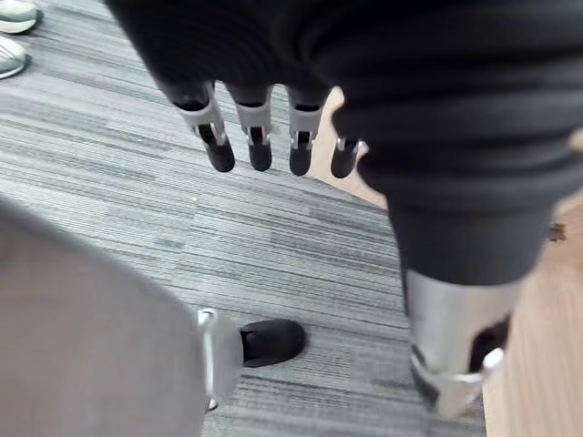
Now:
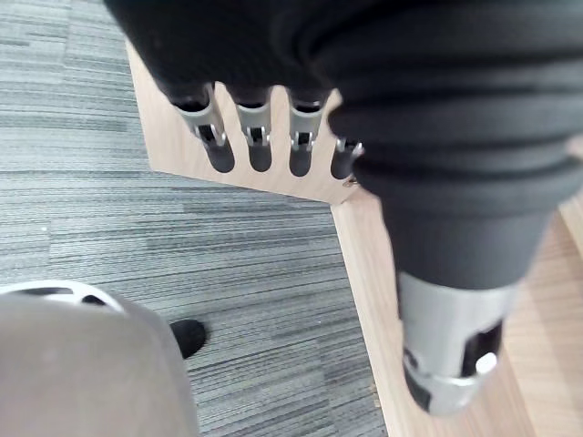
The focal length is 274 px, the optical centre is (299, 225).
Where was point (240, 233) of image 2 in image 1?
[358, 251]
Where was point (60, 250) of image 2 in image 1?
[201, 221]
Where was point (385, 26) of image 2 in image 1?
on the gripper
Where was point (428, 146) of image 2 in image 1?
on the gripper
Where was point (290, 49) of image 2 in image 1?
on the gripper
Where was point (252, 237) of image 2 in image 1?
[370, 259]
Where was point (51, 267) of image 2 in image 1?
[190, 233]
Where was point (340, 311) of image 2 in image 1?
hidden
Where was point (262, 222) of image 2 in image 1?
[383, 247]
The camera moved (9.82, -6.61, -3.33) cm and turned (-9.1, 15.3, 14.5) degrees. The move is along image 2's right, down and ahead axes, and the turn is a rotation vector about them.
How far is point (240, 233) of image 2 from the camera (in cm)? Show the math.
Same point in image 1: (358, 251)
Lens distortion: small
Without the rotation = (358, 251) rotated by (9.1, -15.3, -14.5) degrees = (284, 201)
Disparity in x = 284 - 240 = 44 px
Pixels from centre = 284 - 299 = -15 px
Depth = (focal length × move right - pixels from centre × move ahead) / disparity = (274 × 9.82 - (-15) × (-3.33)) / 44 = (2690.68 - 49.95) / 44 = 2640.73 / 44 = 60.0 cm
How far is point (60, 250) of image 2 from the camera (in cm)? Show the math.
Same point in image 1: (201, 221)
Lens distortion: small
Without the rotation = (201, 221) rotated by (9.1, -15.3, -14.5) degrees = (103, 212)
Disparity in x = 103 - 60 = 43 px
Pixels from centre = 103 - 299 = -196 px
Depth = (focal length × move right - pixels from centre × move ahead) / disparity = (274 × 9.82 - (-196) × (-3.33)) / 43 = (2690.68 - 652.68) / 43 = 2038 / 43 = 47.4 cm
